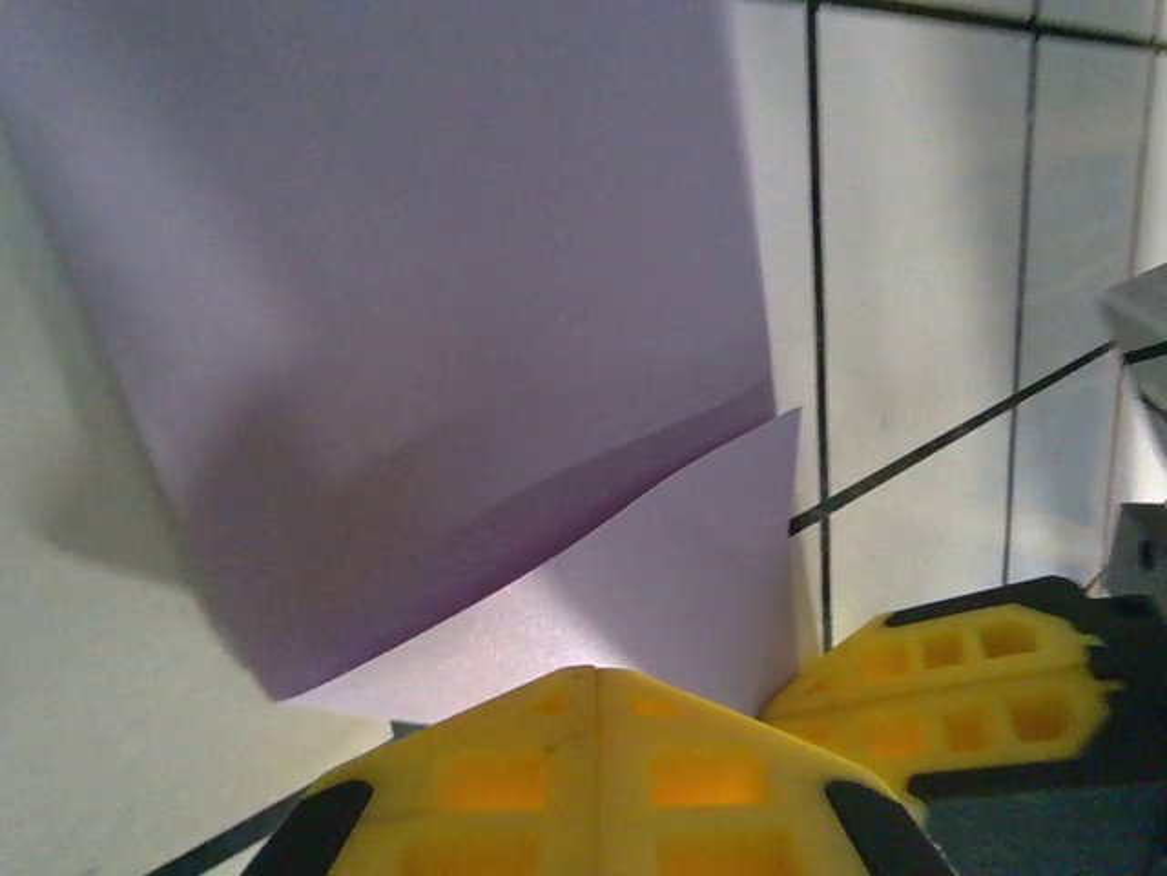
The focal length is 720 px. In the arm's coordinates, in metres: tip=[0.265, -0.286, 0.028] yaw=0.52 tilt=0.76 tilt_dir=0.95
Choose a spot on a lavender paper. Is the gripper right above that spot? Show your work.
Lavender paper: at (458, 329)
Going straight down, the gripper lands at: (507, 654)
Offset right in the picture ~ -0.007 m
Offset up in the picture ~ 0.049 m
Picture right, in the arm's axes = (cos(yaw), sin(yaw)) = (cos(0.52), sin(0.52)) = (0.868, 0.497)
Picture up, in the arm's axes = (-sin(yaw), cos(yaw)) = (-0.497, 0.868)
Move = offset right * picture right + offset up * picture up = -0.007 * (0.868, 0.497) + 0.049 * (-0.497, 0.868) = (-0.030, 0.039) m
Goal = tip + move = (0.265, -0.286) + (-0.030, 0.039) = (0.235, -0.247) m
Length of the move = sqrt((-0.030)**2 + 0.039**2) = 0.049 m
Lined up (within 0.02 m)? 0.049 >= 0.02, so no
